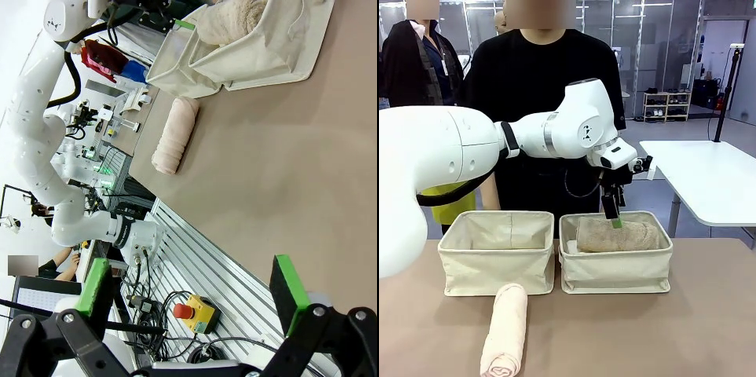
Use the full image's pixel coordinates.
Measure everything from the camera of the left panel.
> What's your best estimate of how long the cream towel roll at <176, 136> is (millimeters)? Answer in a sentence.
The estimated length of the cream towel roll at <176, 136> is 212mm.
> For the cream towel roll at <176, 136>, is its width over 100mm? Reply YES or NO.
NO
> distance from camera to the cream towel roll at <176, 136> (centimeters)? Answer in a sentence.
The camera is separated from the cream towel roll at <176, 136> by 73.9cm.
